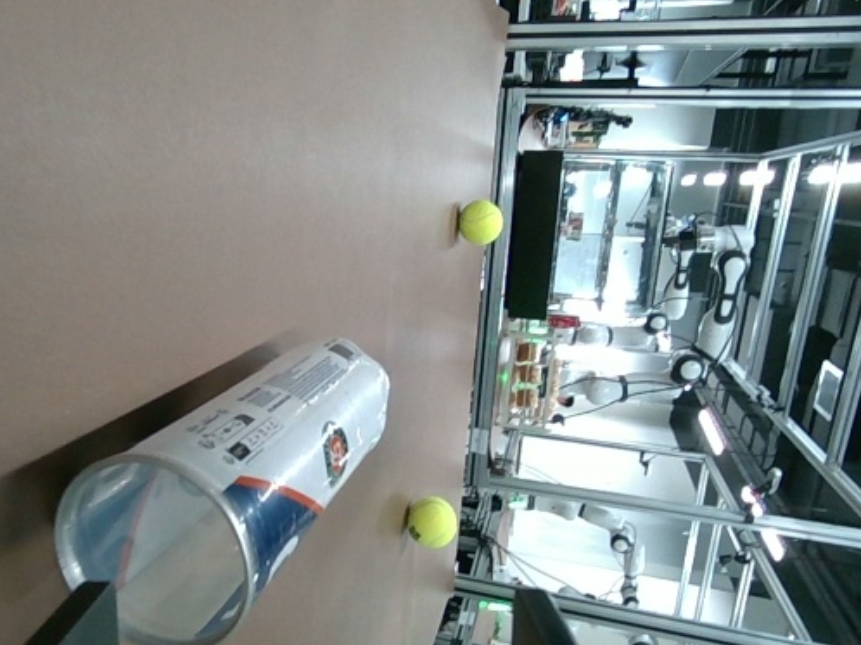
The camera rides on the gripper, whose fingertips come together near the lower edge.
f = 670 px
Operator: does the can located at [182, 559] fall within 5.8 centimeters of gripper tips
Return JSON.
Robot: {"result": false}
